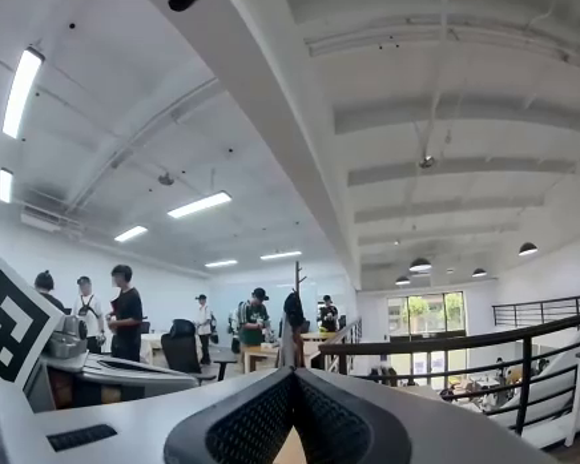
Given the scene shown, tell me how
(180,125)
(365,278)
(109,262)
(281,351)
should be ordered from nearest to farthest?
(281,351)
(180,125)
(109,262)
(365,278)

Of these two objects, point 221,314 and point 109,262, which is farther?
point 221,314

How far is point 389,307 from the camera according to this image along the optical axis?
6.178 meters

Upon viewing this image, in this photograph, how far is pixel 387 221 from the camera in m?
5.080

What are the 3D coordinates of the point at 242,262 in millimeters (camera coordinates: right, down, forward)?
(-1496, 941, 6138)

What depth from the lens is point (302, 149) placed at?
112.4 centimetres

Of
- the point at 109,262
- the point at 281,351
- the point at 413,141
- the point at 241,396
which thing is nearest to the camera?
the point at 241,396

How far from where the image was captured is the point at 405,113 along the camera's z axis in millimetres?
2219

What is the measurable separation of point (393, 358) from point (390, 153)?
22.833 feet

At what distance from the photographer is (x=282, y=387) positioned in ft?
0.269

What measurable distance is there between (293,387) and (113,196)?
5045 mm

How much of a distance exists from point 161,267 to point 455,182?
309.09 inches

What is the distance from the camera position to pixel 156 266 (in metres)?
5.225

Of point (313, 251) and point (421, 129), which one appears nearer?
point (421, 129)

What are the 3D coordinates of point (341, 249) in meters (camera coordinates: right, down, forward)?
(0.747, 0.241, 2.844)

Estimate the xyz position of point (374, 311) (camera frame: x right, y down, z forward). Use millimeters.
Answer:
(3010, 2748, 6310)

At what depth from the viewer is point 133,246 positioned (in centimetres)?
461.6

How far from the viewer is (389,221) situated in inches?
199.97

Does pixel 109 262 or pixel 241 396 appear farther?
pixel 109 262

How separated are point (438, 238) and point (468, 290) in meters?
2.411

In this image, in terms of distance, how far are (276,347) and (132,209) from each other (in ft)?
14.359

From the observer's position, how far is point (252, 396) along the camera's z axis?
67 mm

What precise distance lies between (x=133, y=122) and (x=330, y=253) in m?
5.454
